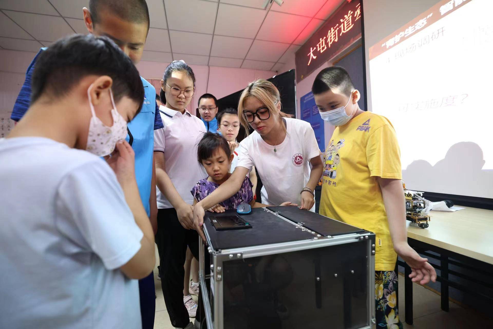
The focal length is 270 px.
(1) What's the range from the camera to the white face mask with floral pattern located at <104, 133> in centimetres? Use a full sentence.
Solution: Measured from the camera, the white face mask with floral pattern located at <104, 133> is 53.5 centimeters away.
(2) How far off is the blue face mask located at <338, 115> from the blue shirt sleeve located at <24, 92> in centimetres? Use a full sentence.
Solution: In the real scene, the blue shirt sleeve located at <24, 92> and the blue face mask located at <338, 115> are separated by 90.8 centimeters, point to point.
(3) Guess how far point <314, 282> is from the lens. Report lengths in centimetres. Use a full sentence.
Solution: The distance from the camera to point <314, 282> comes out to 64.0 centimeters.
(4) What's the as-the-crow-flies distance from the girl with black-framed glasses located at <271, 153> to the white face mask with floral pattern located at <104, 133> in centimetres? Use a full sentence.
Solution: The distance of the girl with black-framed glasses located at <271, 153> from the white face mask with floral pattern located at <104, 133> is about 70.1 centimeters.
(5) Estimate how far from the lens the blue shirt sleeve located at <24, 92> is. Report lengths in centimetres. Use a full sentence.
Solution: The depth of the blue shirt sleeve located at <24, 92> is 63.0 centimeters.
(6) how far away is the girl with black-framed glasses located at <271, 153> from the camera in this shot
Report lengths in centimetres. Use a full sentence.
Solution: The girl with black-framed glasses located at <271, 153> lies at roughly 112.2 centimeters from the camera.
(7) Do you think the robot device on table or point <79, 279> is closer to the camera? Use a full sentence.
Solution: Of point <79, 279> and the robot device on table, the one nearer the lens is point <79, 279>.
